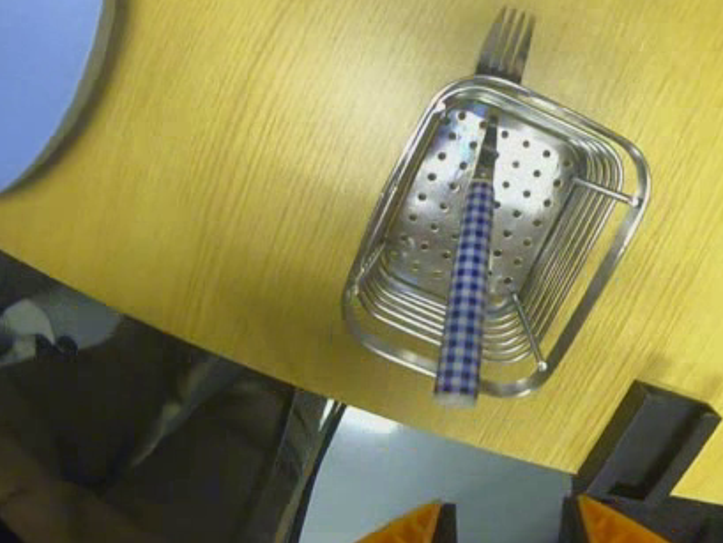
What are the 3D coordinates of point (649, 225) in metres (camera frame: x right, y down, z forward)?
(0.138, -0.027, 0.255)

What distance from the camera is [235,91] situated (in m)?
0.277

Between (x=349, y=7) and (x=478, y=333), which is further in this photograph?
(x=349, y=7)

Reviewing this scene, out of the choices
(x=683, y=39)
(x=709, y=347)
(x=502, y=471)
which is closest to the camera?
(x=683, y=39)

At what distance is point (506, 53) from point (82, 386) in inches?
22.97

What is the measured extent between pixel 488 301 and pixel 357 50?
0.510ft

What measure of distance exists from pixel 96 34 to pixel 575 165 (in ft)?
0.830

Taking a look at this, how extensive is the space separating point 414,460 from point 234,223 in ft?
3.126

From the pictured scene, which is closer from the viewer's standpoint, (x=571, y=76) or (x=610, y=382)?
(x=571, y=76)

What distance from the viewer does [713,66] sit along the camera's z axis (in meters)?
0.231

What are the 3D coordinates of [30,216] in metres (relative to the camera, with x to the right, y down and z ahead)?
(-0.209, -0.039, 0.316)

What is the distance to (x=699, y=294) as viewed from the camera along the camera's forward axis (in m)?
0.258

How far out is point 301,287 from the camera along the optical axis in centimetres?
29.7

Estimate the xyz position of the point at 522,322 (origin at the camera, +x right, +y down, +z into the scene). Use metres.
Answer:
(0.075, 0.028, 0.264)

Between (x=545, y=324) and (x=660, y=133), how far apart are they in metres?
0.121

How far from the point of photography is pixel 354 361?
30.1cm

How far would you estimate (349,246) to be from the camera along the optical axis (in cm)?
28.7

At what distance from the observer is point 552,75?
0.249 metres

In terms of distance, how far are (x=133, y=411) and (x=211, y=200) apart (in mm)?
471

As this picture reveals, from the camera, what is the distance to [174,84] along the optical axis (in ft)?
0.924

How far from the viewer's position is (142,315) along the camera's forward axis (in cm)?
31.8

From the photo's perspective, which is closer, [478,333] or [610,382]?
[478,333]

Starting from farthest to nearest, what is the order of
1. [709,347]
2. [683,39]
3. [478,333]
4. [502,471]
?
1. [502,471]
2. [709,347]
3. [683,39]
4. [478,333]
